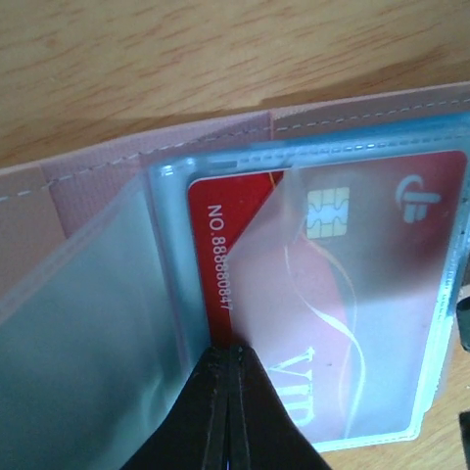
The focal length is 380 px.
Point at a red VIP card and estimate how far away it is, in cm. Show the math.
Pixel: (328, 279)
Edges: (207, 316), (438, 290)
Span in the image = sqrt((438 - 207)^2 + (316 - 290)^2) = 232 px
Real span: about 5.4 cm
Depth = focal length * real span / span in the image = 380 * 5.4 / 232 = 8.8 cm
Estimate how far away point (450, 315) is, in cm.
9.4
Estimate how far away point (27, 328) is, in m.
0.07
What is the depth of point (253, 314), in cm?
8.7
